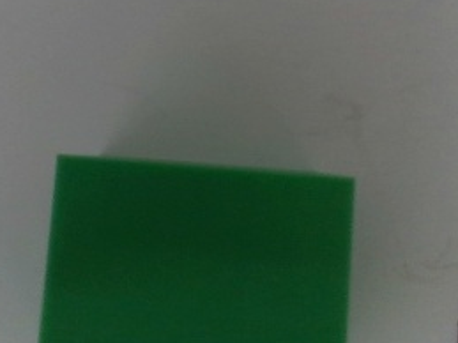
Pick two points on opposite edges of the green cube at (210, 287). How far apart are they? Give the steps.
True span ~ 5.4 cm
Endpoints: (47, 277), (348, 297)
Span in pixels = sqrt((348 - 47)**2 + (297 - 277)**2) = 302 px
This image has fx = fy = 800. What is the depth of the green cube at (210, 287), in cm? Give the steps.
Distance = focal length * true span / span in pixels = 800 * 5.4 / 302 = 14.3 cm
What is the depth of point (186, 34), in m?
0.177
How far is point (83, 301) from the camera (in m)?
0.142
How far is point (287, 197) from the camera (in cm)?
14.5
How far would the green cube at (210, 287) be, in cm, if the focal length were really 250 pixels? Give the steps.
Distance = focal length * true span / span in pixels = 250 * 5.4 / 302 = 4.5 cm
